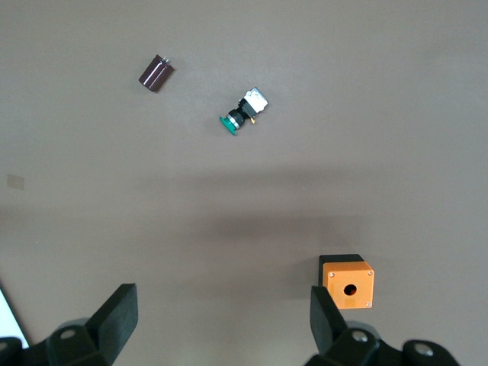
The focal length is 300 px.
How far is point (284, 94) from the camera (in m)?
0.49
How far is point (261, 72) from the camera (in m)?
0.48
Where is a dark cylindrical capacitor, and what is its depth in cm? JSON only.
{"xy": [158, 72], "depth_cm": 46.1}
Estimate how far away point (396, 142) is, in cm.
50.5
